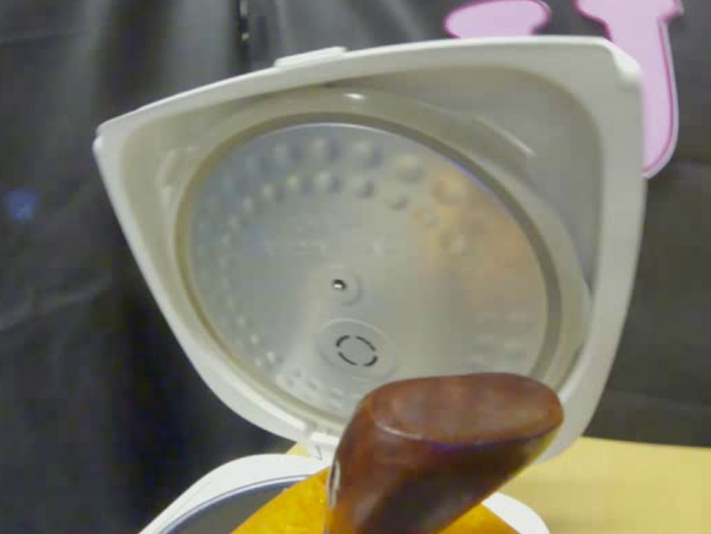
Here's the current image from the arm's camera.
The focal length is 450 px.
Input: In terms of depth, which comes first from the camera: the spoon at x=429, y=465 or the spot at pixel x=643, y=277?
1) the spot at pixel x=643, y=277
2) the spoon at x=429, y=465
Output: 2) the spoon at x=429, y=465
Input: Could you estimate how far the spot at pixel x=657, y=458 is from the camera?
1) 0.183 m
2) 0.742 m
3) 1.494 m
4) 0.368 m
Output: 4) 0.368 m
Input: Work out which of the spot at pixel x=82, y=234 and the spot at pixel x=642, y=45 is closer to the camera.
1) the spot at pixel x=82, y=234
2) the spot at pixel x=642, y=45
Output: 2) the spot at pixel x=642, y=45
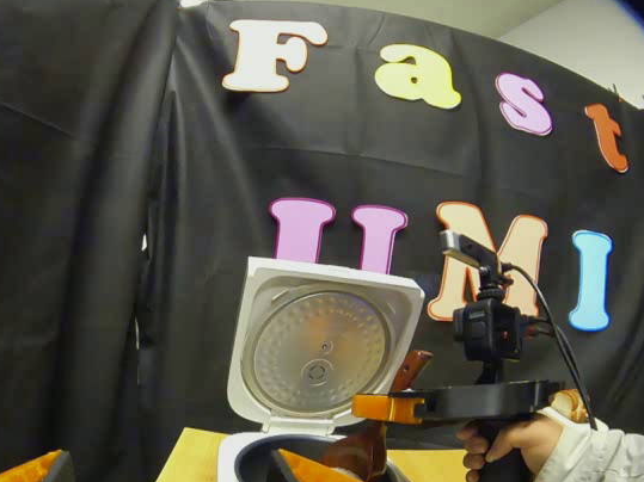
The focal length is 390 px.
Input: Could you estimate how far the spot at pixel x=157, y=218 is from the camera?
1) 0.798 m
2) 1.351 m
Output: 1) 0.798 m
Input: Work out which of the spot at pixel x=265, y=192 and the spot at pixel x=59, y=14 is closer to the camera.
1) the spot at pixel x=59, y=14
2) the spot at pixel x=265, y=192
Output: 1) the spot at pixel x=59, y=14
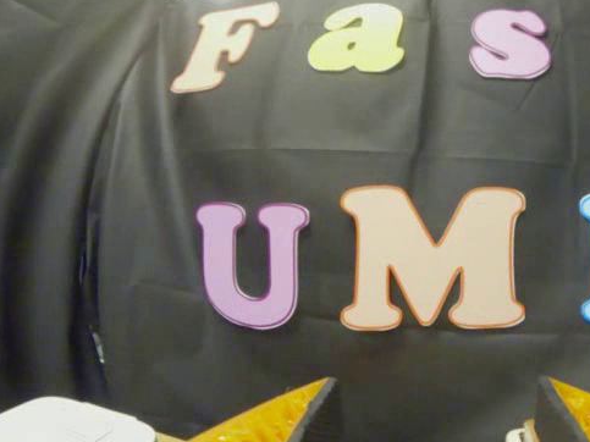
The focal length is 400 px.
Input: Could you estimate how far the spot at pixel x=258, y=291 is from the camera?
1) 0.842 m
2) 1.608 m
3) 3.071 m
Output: 1) 0.842 m
